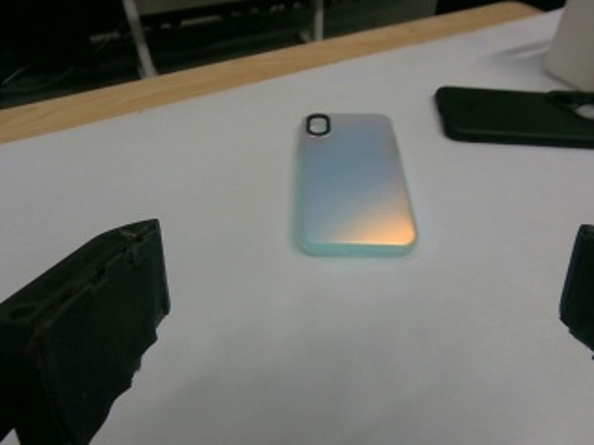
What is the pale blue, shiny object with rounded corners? It looks like a phone case, or a phone in a case.
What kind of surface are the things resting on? They are resting on a white tabletop with a light wood edge.
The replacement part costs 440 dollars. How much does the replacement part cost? The replacement part costs 440 dollars.
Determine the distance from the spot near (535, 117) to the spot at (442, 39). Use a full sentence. Measured point to point, the spot near (535, 117) and the spot at (442, 39) are 185 mm apart.
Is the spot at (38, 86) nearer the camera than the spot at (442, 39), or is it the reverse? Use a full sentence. Of the spot at (38, 86) and the spot at (442, 39), the camera is closer to the spot at (442, 39).
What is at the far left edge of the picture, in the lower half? It is a black gripper finger.
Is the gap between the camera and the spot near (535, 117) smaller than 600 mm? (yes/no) yes
